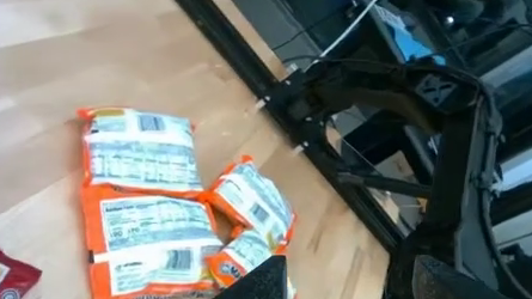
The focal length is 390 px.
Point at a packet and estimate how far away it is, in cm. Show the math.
Pixel: (151, 236)
Endpoints: (90, 252), (220, 240)
Size in the image = √((220 − 90)² + (252 − 240)²) = 131 px
True size ≈ 13.1 cm
Depth = focal length × true size ÷ size in the image = 390 × 13.1 ÷ 131 = 39.0 cm
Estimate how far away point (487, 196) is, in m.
0.309
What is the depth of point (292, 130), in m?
0.733
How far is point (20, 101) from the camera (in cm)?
38.5
